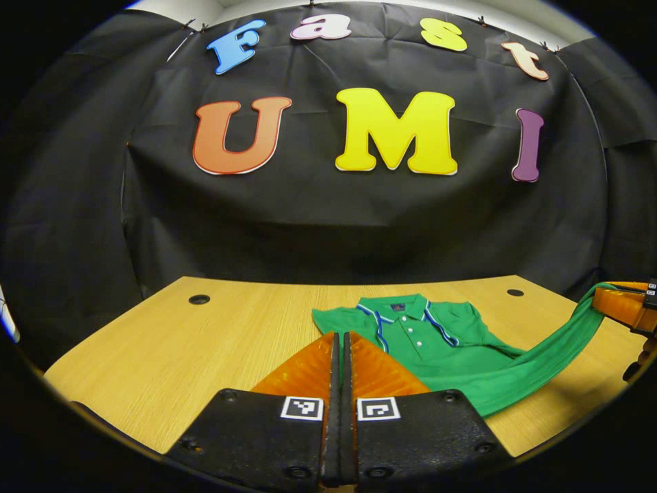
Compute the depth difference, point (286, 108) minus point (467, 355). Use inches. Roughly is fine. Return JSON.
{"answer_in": 10}

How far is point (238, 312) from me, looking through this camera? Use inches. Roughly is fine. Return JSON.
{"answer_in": 16}

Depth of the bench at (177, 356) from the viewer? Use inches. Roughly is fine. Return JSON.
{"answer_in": 9}

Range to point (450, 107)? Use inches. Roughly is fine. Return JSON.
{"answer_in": 17}

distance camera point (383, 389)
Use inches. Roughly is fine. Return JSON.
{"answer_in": 3}

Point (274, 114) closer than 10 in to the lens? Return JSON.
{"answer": false}

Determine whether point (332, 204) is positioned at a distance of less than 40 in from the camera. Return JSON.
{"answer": true}

